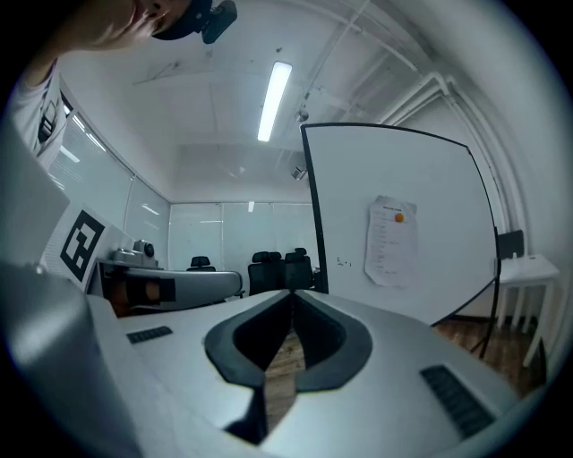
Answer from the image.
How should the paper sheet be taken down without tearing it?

Hold the sheet steady and gently free whatever is fixing it before lifting it away.

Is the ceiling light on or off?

The long ceiling light is on.

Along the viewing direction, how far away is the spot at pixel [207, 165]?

It's 9.0 ft away.

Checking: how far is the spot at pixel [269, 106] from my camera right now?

Roughly 4.2 ft from the viewpoint.

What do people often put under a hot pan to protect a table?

A trivet or heat-proof mat

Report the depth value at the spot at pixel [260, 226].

I'd estimate 9.4 ft.

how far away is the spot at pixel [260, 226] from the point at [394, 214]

It comes to 8.8 ft.

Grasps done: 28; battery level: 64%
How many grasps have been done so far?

28 grasps

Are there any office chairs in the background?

Yes, there are dark office chairs in the background.

